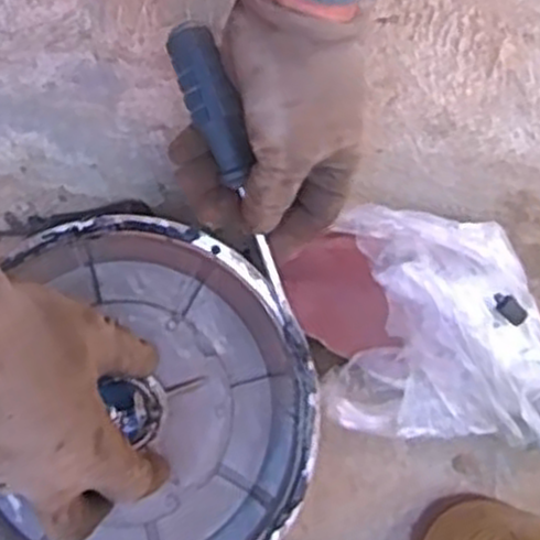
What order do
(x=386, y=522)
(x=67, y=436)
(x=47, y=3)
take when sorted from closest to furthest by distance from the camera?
(x=67, y=436) → (x=47, y=3) → (x=386, y=522)

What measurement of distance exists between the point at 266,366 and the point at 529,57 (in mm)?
243

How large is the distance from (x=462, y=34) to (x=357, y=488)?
28.6 cm

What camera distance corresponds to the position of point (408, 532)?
554 millimetres

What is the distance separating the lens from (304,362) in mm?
490

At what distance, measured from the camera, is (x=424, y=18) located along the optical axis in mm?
510

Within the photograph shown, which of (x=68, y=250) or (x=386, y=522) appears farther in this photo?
(x=386, y=522)

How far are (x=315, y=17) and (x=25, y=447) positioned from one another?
0.241 m

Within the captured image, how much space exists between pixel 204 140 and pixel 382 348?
167 mm

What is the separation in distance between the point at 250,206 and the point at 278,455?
0.143m

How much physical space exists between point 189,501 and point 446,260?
19.9 centimetres

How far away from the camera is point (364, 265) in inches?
21.00

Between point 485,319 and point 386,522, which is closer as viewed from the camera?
point 485,319

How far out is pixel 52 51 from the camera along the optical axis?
51.2cm

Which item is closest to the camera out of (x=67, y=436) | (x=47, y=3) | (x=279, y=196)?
(x=67, y=436)

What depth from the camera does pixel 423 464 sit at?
21.94 inches

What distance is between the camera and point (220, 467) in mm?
505

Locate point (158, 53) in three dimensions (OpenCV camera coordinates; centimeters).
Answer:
(-6.8, -13.2, 51.5)

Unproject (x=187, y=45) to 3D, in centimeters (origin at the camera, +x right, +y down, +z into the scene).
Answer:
(-4.5, -12.4, 46.5)

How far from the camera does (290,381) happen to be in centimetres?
50.0

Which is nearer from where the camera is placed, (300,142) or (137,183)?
(300,142)

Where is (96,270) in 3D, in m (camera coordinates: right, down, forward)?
(-0.102, 0.000, 0.507)

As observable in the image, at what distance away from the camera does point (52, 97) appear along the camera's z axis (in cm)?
52.1
